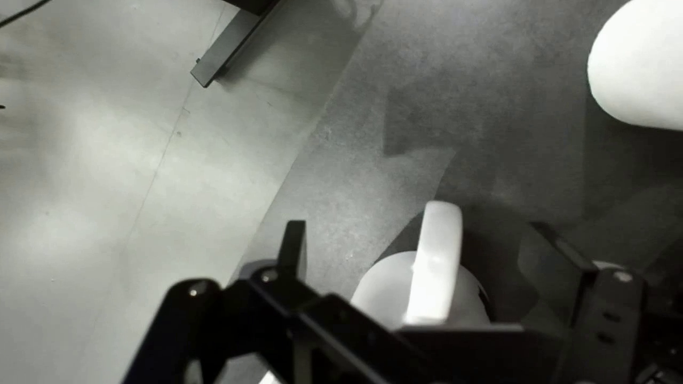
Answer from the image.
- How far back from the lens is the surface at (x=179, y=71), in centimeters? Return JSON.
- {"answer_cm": 124.1}
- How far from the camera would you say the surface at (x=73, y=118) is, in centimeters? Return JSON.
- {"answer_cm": 136.5}
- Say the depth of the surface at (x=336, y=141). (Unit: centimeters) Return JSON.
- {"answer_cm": 24.9}
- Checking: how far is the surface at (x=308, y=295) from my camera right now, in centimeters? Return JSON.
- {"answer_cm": 10.5}
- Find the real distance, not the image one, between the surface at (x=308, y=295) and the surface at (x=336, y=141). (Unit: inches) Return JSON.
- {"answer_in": 6.2}
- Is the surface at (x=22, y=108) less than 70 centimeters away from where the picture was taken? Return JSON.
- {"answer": false}
